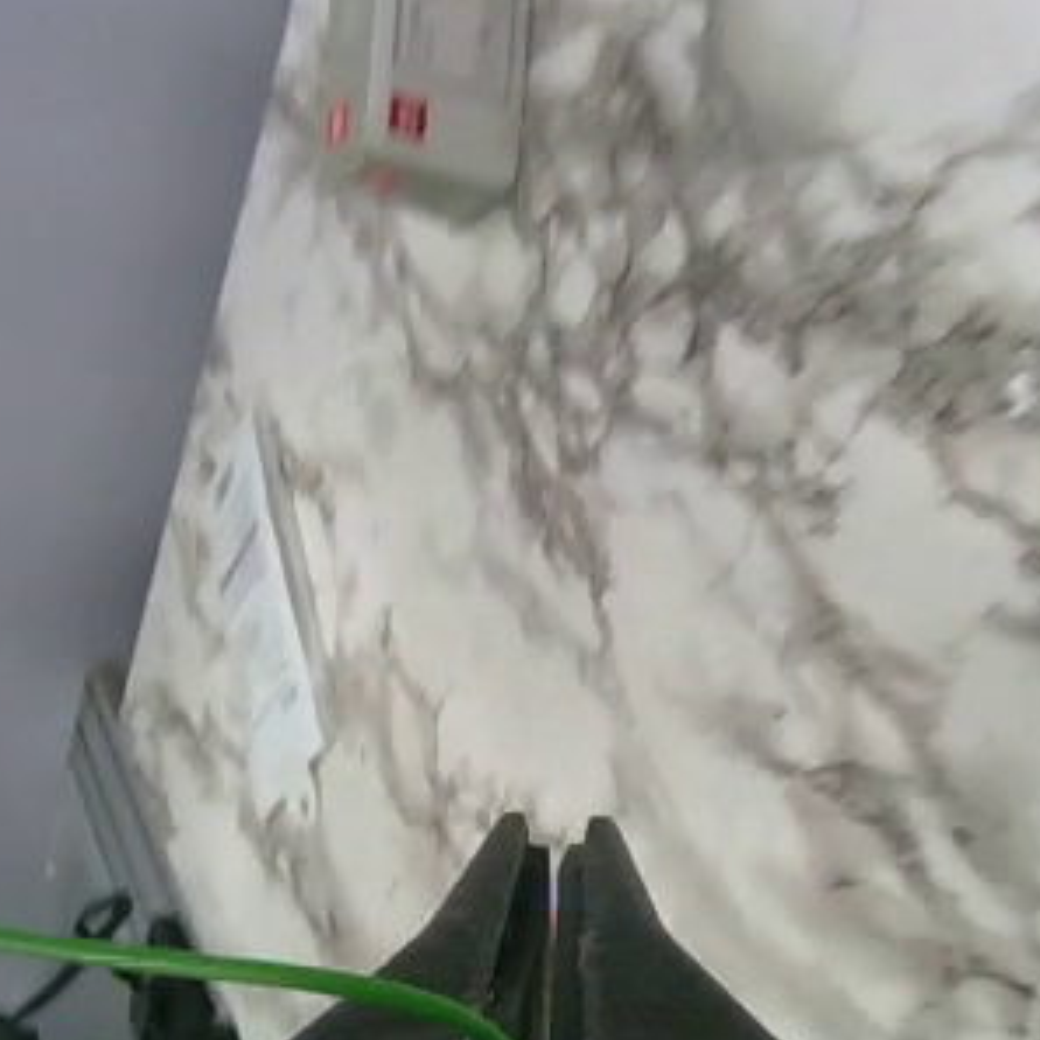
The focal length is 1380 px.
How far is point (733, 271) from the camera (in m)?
0.35
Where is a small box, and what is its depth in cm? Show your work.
Pixel: (425, 71)
Edges: (331, 10), (526, 22)
Size in pixels = √((526 - 331)² + (22 - 10)²) = 195 px
Real size ≈ 6.0 cm
Depth = focal length × real size / size in pixels = 1380 × 6.0 / 195 = 42.5 cm
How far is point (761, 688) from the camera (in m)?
0.34
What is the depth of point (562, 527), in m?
0.41
